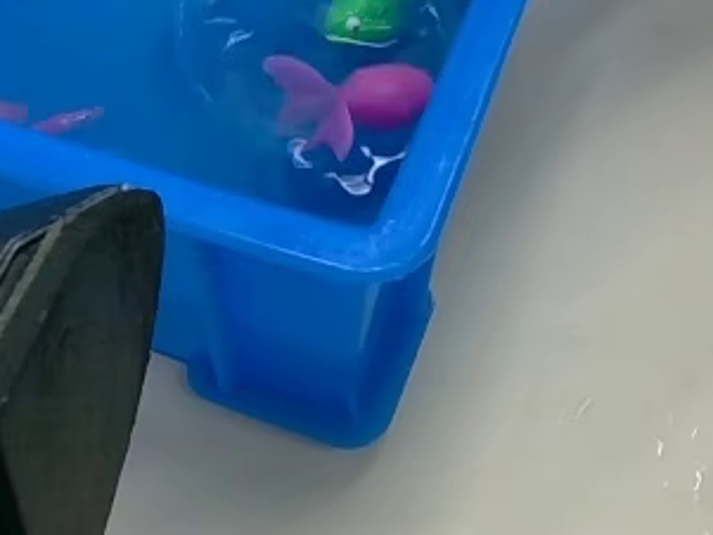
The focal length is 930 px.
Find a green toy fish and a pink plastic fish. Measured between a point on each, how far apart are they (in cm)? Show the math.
Green toy fish: at (363, 10), depth: about 25.5 cm
Pink plastic fish: at (384, 95), depth: about 24.0 cm
Gap across the image: about 2.7 cm
Depth gap = 25.5 - 24.0 = 1.5 cm
Distance = sqrt(gap across the image^2 + depth gap^2) = sqrt(2.7^2 + 1.5^2) = 3.1 cm
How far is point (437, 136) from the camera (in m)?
0.170
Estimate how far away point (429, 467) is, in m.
0.209
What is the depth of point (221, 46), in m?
0.251
